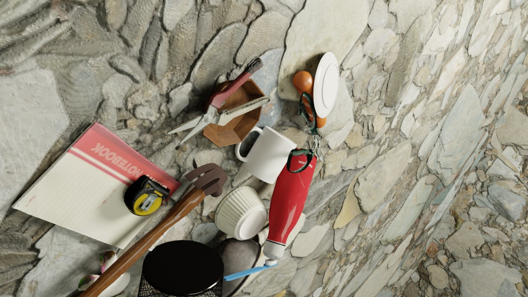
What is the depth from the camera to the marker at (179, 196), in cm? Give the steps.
Opposite edges: (186, 181), (151, 251)
Actual size across the view: about 14.3 cm
Size in the image = sqrt((186 - 151)^2 + (251 - 181)^2) = 78 px
Focal length: about 380 px
Depth = focal length * actual size / size in the image = 380 * 14.3 / 78 = 69.7 cm
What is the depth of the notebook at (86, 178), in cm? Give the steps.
Opposite edges: (110, 131), (34, 217)
Actual size across the view: about 17.6 cm
Size in the image = sqrt((110 - 34)^2 + (217 - 131)^2) = 115 px
Depth = focal length * actual size / size in the image = 380 * 17.6 / 115 = 58.2 cm
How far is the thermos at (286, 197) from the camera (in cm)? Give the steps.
Opposite edges: (303, 149), (271, 259)
Actual size across the view: about 24.6 cm
Size in the image = sqrt((303 - 271)^2 + (259 - 149)^2) = 115 px
Depth = focal length * actual size / size in the image = 380 * 24.6 / 115 = 81.3 cm
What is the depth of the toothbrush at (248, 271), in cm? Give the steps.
Opposite edges: (224, 281), (277, 260)
Actual size across the view: about 11.0 cm
Size in the image = sqrt((277 - 224)^2 + (281 - 260)^2) = 57 px
Depth = focal length * actual size / size in the image = 380 * 11.0 / 57 = 73.3 cm
